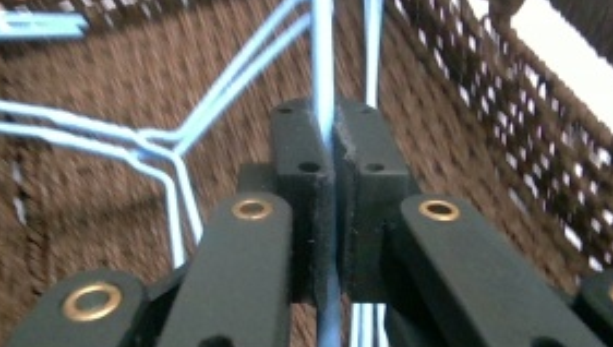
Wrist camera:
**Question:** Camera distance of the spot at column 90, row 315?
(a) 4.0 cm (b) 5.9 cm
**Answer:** b

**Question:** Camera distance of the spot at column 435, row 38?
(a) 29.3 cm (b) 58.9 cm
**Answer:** a

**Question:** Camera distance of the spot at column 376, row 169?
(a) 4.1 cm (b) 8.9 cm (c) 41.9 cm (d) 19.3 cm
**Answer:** b

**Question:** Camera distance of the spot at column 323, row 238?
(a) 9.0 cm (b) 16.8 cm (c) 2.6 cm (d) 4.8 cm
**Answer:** a

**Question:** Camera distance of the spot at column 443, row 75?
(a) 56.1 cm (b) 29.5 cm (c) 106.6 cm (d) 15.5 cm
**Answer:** b

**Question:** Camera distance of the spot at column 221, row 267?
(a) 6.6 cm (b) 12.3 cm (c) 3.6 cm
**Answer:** a

